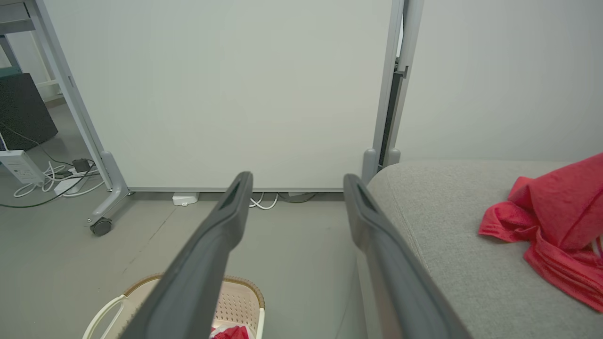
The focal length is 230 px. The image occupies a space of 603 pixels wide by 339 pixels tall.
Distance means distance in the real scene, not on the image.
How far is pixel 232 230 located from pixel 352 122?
694 millimetres

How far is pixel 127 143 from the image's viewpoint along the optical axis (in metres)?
0.804

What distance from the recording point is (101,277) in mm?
647

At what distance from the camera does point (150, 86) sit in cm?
69.7

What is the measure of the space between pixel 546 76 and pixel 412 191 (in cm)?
63.8

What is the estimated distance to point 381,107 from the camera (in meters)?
0.700

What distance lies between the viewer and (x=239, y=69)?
0.661 metres

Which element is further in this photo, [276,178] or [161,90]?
[276,178]

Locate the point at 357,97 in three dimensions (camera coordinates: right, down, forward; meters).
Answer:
(0.175, -0.212, 0.688)

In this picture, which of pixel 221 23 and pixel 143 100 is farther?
pixel 143 100

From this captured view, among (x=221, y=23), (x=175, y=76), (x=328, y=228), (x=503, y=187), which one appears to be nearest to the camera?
(x=503, y=187)

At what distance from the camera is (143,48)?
2.108ft

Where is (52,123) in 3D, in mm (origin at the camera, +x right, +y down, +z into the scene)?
(-1892, -349, 1684)

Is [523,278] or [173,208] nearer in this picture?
[523,278]

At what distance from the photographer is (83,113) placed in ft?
2.468

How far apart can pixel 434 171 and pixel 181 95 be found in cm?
71.7

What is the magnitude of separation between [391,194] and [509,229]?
0.169 m

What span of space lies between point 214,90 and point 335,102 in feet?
1.210

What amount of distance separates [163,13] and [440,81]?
785 mm

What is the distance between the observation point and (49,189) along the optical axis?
103.1 centimetres

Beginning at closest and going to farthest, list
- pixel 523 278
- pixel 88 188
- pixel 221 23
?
pixel 523 278
pixel 221 23
pixel 88 188

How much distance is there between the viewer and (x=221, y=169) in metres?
0.842

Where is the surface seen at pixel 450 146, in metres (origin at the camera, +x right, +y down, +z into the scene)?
(0.504, -0.074, 0.753)
